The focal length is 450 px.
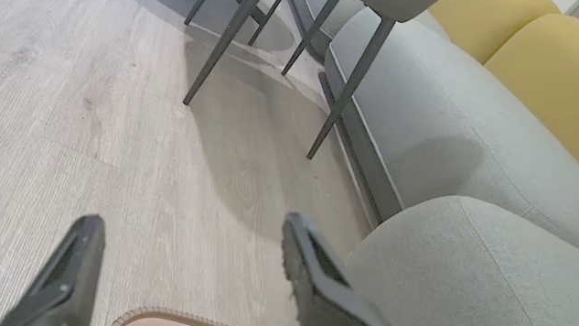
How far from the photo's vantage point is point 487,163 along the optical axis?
1029 mm

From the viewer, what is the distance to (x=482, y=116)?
1.170 metres

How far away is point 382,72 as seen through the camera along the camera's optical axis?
4.757 feet

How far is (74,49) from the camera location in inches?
38.53

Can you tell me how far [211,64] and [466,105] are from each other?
0.633m

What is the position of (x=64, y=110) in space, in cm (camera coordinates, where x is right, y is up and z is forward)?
(-44.3, 10.7, 82.1)

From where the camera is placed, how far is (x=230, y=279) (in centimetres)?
77.4

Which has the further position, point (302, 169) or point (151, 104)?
point (302, 169)

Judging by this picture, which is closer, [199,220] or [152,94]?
[199,220]

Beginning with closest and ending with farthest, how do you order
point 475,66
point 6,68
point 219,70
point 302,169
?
point 6,68, point 302,169, point 219,70, point 475,66

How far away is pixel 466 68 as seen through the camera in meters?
1.493

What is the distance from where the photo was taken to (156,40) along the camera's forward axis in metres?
1.234

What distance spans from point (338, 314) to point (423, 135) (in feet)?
3.806

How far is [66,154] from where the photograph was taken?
2.448 feet

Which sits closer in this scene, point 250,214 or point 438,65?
point 250,214

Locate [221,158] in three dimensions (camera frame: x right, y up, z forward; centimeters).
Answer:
(-15.7, 1.1, 102.0)

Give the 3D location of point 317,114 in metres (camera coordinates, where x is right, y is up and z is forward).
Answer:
(0.087, 0.164, 1.523)

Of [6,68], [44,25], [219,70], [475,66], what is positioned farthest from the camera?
[475,66]

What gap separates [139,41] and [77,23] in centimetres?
17.3

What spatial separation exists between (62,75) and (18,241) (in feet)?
1.459

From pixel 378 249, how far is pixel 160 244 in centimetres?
35.7

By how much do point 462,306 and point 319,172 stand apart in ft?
2.218

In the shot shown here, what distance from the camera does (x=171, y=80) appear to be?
1.138m
